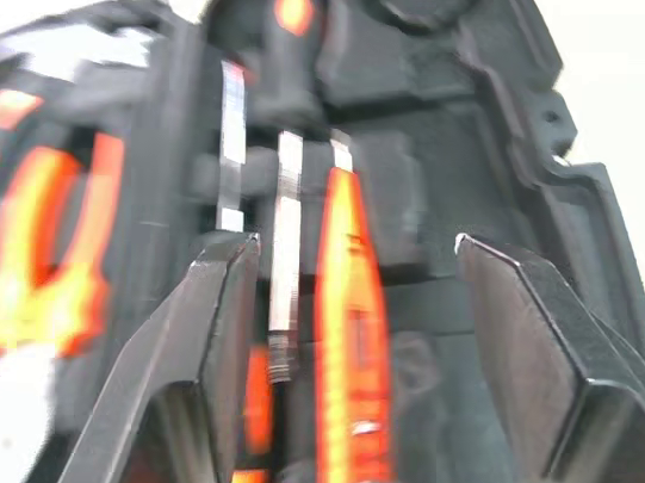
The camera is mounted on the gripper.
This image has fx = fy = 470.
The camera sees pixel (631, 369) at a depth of 0.07 m.
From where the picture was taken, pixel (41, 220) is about 0.18 m away.
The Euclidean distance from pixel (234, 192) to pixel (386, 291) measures 0.07 m.
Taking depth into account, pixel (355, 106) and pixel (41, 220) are 0.13 m apart.
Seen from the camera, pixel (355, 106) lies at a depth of 0.18 m.
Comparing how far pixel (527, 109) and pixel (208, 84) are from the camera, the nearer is pixel (527, 109).
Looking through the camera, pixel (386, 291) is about 0.15 m away.
